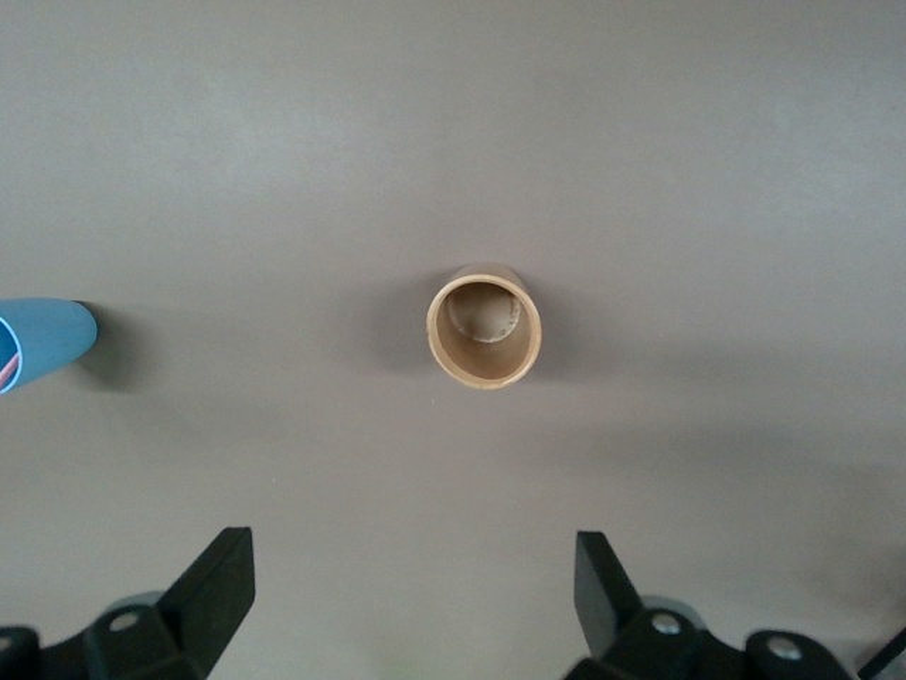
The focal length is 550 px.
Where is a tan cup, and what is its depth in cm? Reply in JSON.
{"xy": [483, 315], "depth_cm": 50.0}
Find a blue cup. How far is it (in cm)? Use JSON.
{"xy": [46, 332], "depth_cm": 45.9}
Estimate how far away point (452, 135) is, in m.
0.470
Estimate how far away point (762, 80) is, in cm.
44.5
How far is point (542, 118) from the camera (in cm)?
46.2
